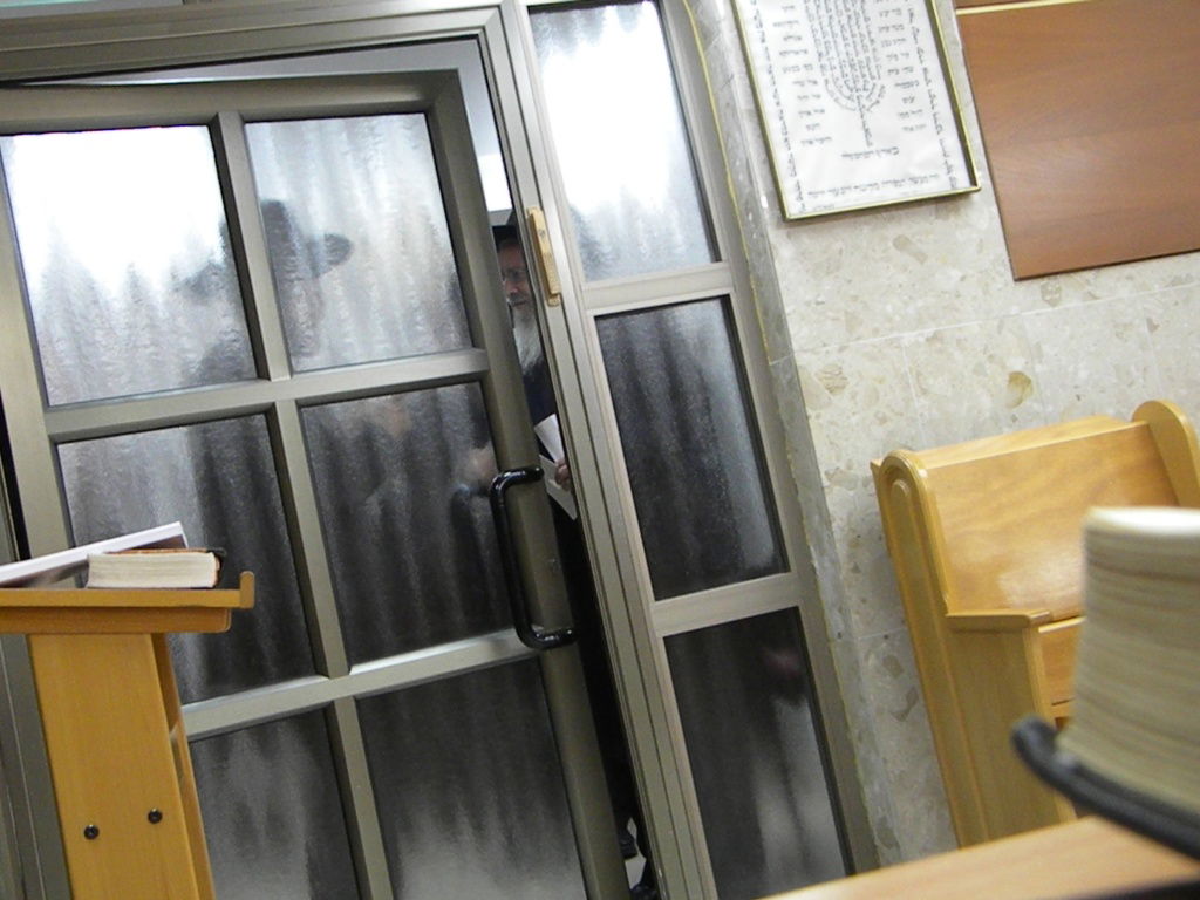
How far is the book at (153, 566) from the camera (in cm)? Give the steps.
Endpoints: (87, 569), (220, 569)
True span ≈ 15.1 cm
Span in the image = 220 - 87 = 133 px
Focal length ≈ 1420 px
Depth = focal length · true span / span in the image = 1420 · 15.1 / 133 = 161.2 cm
